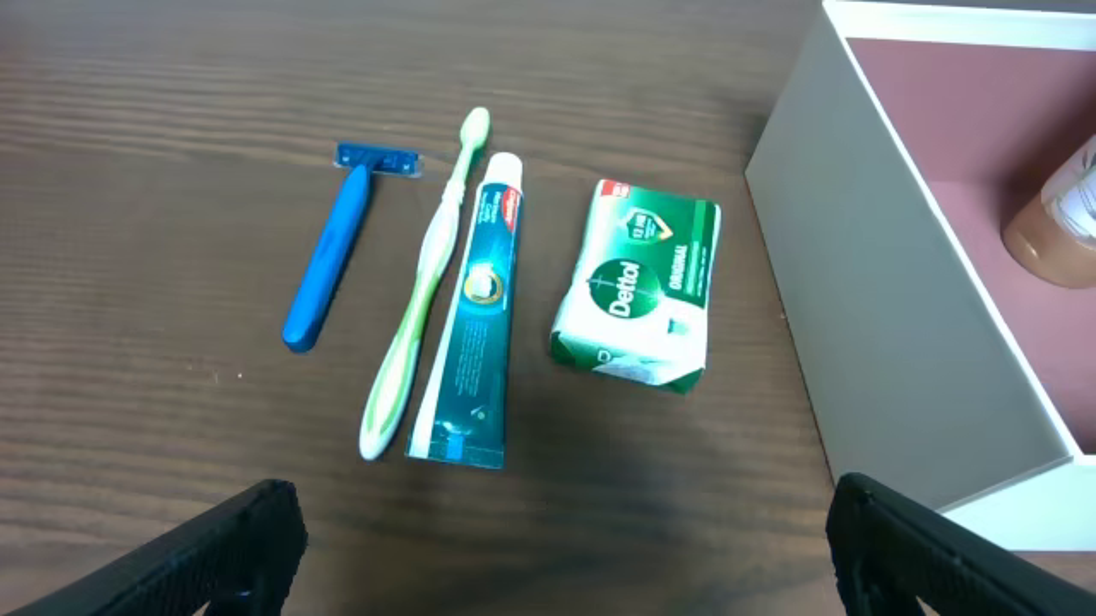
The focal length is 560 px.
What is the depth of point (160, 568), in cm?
6.3
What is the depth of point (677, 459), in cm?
20.6
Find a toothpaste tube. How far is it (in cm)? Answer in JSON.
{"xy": [458, 435], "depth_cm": 19.7}
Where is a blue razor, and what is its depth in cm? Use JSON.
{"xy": [367, 159], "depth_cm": 27.4}
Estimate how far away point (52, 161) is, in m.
0.271
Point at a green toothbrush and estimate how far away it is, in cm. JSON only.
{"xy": [386, 402], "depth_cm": 20.2}
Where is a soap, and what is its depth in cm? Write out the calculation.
Location: (629, 327)
Edges: (576, 269), (708, 298)
Apparent span = sqrt((708 - 576)^2 + (298 - 269)^2) = 135 px
Real span ≈ 5.2 cm
Distance = focal length * real span / apparent span = 560 * 5.2 / 135 = 21.6 cm
